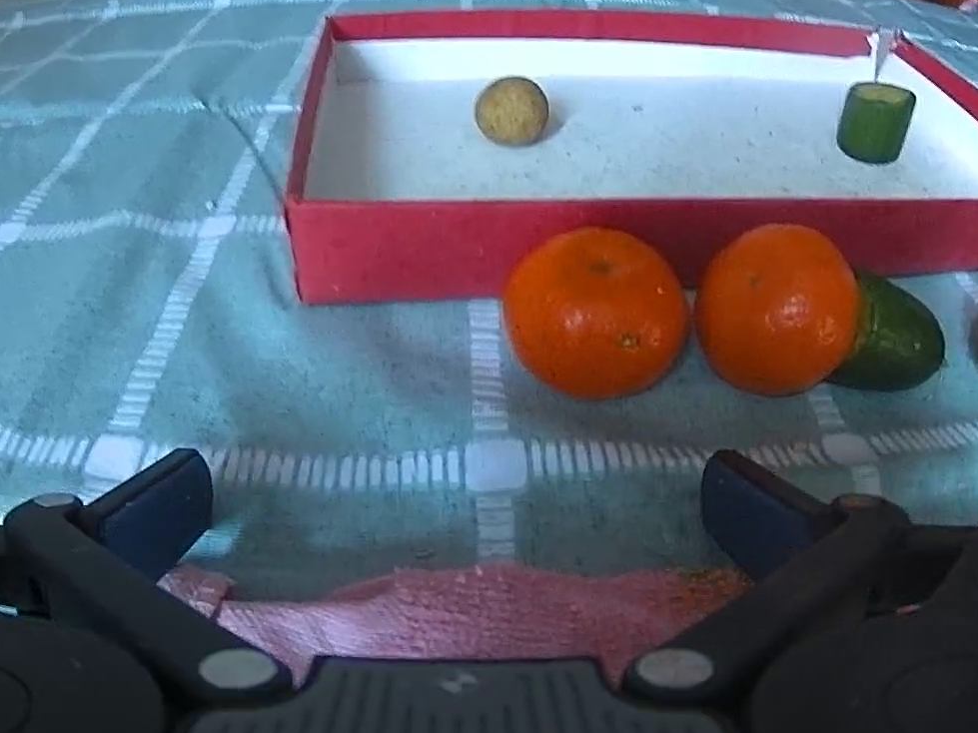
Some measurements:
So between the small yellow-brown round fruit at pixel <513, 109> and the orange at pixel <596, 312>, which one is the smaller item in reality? small yellow-brown round fruit
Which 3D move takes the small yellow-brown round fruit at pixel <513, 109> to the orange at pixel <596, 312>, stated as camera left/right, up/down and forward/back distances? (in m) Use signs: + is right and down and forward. +0.010, +0.070, -0.110
